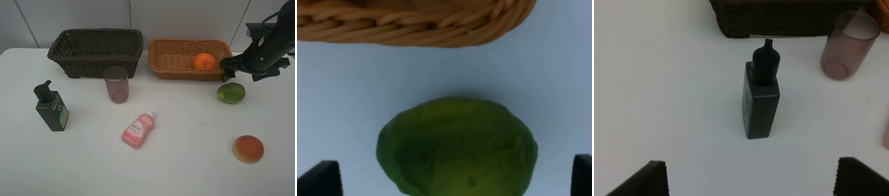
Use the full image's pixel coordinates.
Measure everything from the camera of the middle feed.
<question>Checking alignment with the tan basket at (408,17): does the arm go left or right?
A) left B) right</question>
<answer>A</answer>
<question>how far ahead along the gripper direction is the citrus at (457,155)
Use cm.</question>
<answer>2.1cm.</answer>
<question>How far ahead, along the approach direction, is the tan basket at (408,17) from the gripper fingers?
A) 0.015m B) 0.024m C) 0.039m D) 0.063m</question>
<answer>C</answer>
